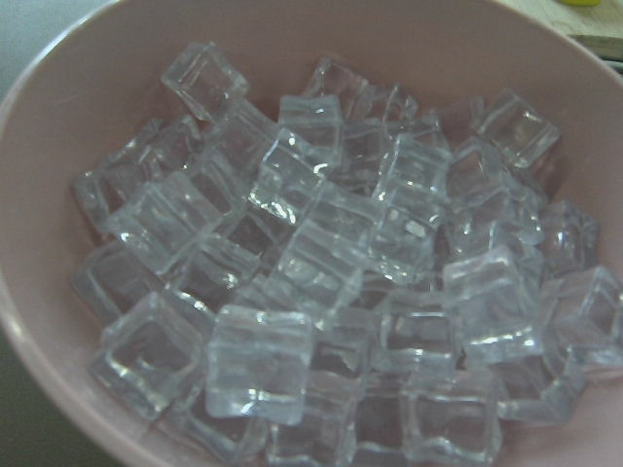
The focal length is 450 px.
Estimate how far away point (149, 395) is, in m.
0.120
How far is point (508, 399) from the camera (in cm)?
13.6
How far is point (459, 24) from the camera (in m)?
0.182
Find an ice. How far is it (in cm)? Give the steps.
Location: (200, 75)
Edge pixels: (184, 101), (226, 61)
Size in the image = sqrt((226 - 184)^2 + (101 - 61)^2) = 58 px
Real size ≈ 2.4 cm
Distance = focal length * real size / size in the image = 450 * 2.4 / 58 = 18.6 cm
